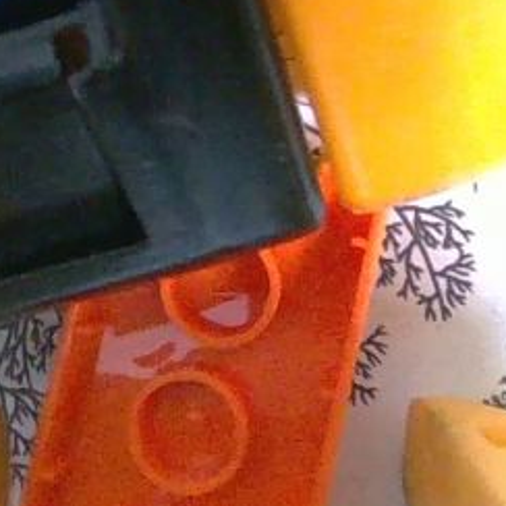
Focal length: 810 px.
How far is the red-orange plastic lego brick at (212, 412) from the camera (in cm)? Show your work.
Physical size: about 3.2 cm
Opposite edges: (52, 378), (338, 439)
Apparent size = sqrt((338 - 52)^2 + (439 - 378)^2) = 292 px
Distance = focal length * physical size / apparent size = 810 * 3.2 / 292 = 8.9 cm
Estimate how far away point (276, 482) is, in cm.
8.6
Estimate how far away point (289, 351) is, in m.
0.088
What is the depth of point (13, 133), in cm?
6.2
